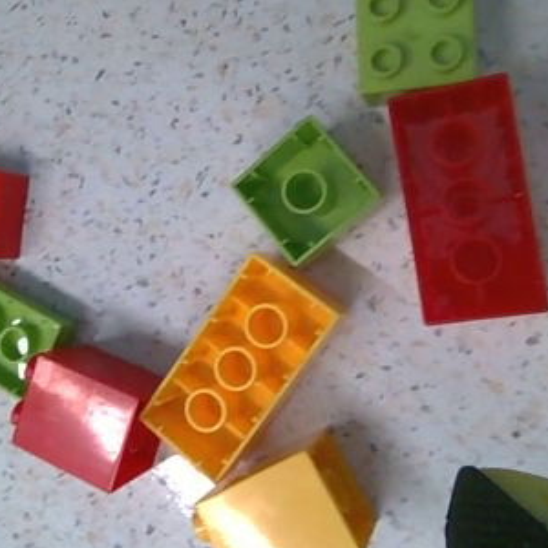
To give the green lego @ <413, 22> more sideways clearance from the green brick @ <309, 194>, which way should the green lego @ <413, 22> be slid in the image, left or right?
right
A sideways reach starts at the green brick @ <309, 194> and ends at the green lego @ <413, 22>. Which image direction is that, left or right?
right
